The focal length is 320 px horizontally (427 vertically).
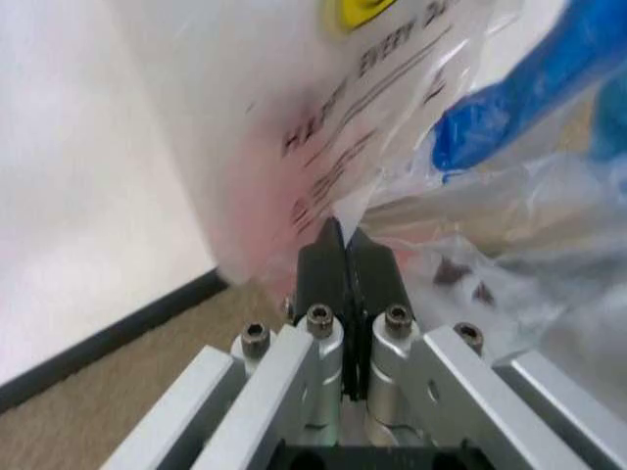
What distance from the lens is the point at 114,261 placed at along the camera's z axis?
367 millimetres

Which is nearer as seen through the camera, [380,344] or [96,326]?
[380,344]

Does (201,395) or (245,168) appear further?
(245,168)

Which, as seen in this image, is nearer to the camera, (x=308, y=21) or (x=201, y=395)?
(x=201, y=395)

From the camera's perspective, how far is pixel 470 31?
33.2cm

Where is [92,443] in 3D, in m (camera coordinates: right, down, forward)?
(-0.311, 0.217, 0.443)

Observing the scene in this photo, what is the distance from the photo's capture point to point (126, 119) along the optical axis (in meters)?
0.259

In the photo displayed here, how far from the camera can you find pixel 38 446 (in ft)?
1.447

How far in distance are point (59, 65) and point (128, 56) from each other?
0.042 meters

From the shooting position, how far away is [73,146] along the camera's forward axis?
25.3cm

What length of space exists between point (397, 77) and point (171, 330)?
1.398 ft

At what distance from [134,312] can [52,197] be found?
218 millimetres

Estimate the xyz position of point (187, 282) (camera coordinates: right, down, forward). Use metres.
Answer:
(-0.188, 0.050, 0.473)

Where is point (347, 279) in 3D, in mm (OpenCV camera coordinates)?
(12, 11, 110)

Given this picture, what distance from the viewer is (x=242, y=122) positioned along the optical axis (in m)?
0.203

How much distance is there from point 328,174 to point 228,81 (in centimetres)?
12.6

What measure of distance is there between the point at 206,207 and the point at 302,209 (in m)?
0.086

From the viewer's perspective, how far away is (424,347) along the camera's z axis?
0.078 metres

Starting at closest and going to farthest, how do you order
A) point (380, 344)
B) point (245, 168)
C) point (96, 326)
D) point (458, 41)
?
point (380, 344)
point (245, 168)
point (458, 41)
point (96, 326)

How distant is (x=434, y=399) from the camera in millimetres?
76

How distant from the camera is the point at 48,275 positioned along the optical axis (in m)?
0.332

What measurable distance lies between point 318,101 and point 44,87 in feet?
0.622

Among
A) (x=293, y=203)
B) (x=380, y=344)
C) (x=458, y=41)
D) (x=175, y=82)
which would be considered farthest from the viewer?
(x=458, y=41)
